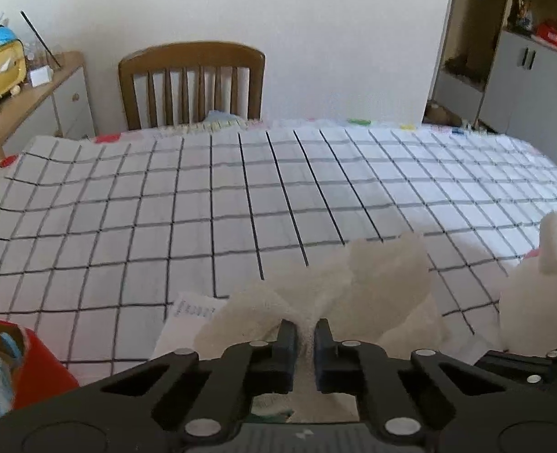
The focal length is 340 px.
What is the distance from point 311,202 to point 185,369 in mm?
284

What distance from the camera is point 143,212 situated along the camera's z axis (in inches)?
13.09

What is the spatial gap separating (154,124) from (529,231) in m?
1.087

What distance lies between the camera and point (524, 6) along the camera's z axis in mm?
1666

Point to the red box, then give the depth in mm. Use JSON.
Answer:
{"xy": [41, 366], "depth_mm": 148}

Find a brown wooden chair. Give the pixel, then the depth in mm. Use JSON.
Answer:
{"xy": [192, 83], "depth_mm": 1015}

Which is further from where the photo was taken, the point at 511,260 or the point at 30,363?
the point at 511,260

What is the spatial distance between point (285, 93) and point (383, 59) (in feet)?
1.310

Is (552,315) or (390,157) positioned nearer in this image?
(552,315)

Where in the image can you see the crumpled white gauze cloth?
(380, 279)

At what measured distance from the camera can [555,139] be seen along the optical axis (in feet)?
5.376

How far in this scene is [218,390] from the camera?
0.073 m

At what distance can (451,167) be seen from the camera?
43.7cm

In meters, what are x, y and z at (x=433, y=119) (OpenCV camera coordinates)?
(1.287, -0.921, 2.565)

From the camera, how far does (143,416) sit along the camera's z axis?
0.060 meters

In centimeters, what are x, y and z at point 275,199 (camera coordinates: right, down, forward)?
(-0.3, -2.8, 35.5)

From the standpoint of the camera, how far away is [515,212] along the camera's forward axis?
36.7cm

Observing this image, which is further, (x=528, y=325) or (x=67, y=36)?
(x=67, y=36)

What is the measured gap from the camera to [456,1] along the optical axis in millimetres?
2250

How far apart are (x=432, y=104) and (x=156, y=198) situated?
117.33 inches

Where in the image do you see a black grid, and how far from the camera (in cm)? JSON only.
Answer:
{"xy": [216, 197], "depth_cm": 35.4}
